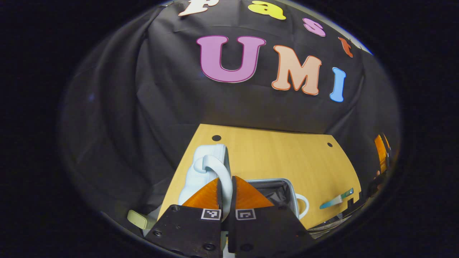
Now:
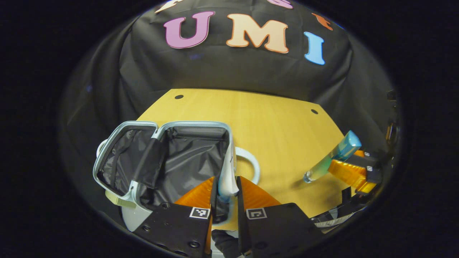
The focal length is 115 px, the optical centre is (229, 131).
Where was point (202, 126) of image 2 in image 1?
[269, 181]
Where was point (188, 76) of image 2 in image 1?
[224, 113]
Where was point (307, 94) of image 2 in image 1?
[324, 128]
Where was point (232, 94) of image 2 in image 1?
[267, 134]
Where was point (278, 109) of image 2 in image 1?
[306, 148]
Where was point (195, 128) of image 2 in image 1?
[263, 183]
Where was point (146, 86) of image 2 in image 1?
[170, 117]
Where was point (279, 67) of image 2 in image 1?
[308, 108]
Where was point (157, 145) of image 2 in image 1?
hidden
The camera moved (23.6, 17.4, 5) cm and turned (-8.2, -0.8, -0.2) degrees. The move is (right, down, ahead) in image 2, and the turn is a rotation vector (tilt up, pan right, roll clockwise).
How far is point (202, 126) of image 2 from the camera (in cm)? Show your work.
In image 1: (269, 181)
Lens distortion: too large to triangulate
Estimated depth ≈ 34.2 cm
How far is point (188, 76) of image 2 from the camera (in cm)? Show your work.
In image 1: (224, 113)
Lens distortion: too large to triangulate
Estimated depth ≈ 61.4 cm
